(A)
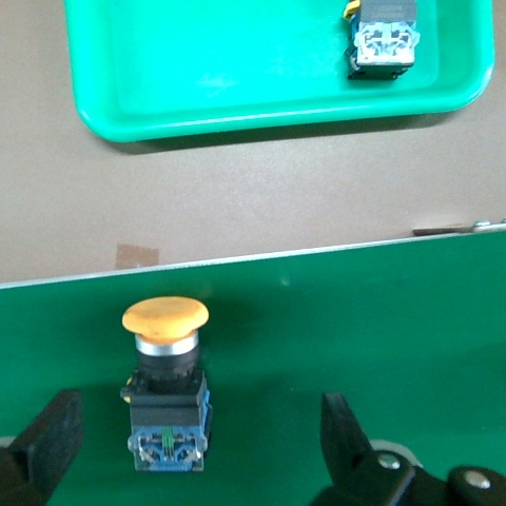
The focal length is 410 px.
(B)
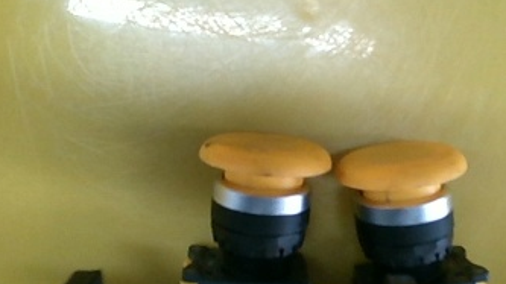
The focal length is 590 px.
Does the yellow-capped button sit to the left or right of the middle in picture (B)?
Right.

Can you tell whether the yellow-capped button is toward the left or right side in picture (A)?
Left.

